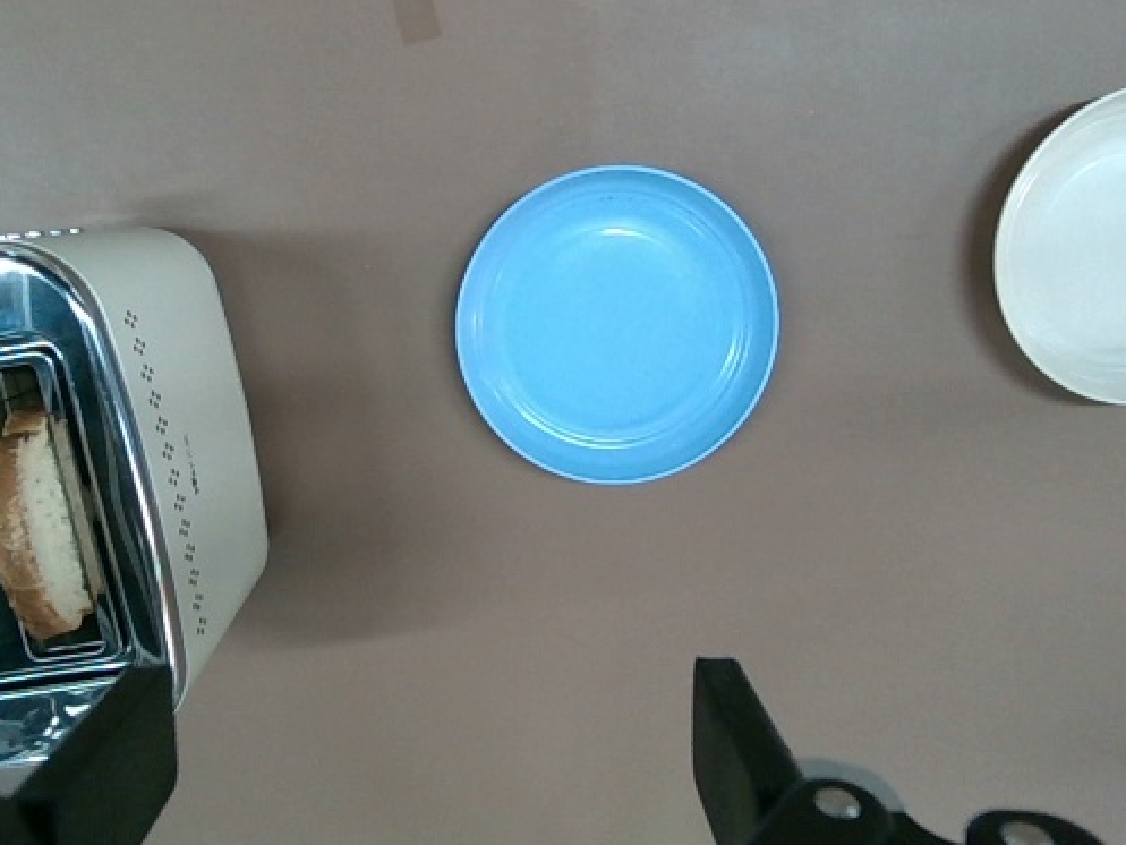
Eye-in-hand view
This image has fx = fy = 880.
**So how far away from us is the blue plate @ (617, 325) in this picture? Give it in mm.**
~556mm

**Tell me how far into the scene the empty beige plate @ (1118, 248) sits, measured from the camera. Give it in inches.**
~21.3in

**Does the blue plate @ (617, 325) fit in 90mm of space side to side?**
no

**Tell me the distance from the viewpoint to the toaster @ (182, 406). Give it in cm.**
~45.2cm

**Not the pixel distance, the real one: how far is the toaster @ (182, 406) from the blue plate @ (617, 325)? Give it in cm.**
~26.4cm

